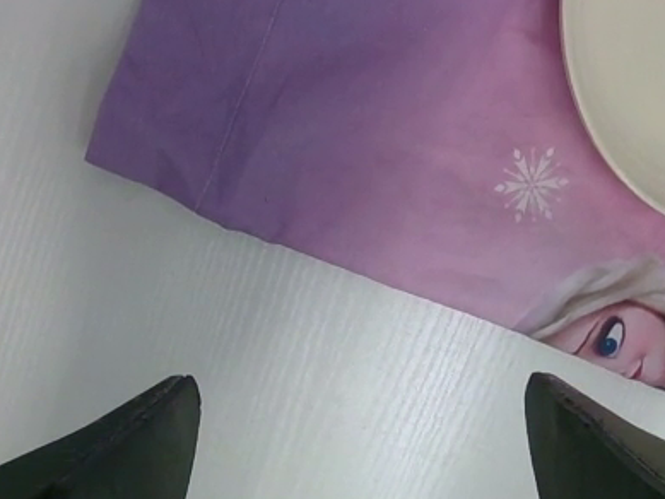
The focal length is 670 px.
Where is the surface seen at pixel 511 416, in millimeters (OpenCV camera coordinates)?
(87, 81, 317)

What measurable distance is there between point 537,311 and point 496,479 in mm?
89

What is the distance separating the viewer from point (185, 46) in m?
0.263

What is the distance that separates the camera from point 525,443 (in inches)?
12.63

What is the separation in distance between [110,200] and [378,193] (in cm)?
10.9

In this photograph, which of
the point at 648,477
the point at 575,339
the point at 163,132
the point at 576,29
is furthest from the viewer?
the point at 575,339

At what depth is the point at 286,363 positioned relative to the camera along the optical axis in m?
0.293

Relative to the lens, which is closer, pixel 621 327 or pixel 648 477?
pixel 648 477

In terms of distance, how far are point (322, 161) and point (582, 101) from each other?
0.109 metres

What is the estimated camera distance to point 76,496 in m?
0.086

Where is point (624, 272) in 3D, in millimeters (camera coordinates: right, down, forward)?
(138, 11, 310)

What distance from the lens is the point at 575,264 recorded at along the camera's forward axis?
0.304 meters

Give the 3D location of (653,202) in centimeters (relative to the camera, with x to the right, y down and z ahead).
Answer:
(13.8, -2.0, 28.4)

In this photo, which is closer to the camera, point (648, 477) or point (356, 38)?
point (648, 477)

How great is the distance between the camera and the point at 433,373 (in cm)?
30.6

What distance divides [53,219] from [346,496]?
17.9 cm

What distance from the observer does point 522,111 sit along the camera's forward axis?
0.957 ft

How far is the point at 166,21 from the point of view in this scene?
0.856ft

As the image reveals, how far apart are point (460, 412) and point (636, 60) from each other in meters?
0.177

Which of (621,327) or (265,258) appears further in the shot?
(621,327)

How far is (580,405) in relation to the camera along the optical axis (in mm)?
115

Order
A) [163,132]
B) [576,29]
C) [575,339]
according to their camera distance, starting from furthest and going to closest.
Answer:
[575,339] → [576,29] → [163,132]

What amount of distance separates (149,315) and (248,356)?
0.148ft
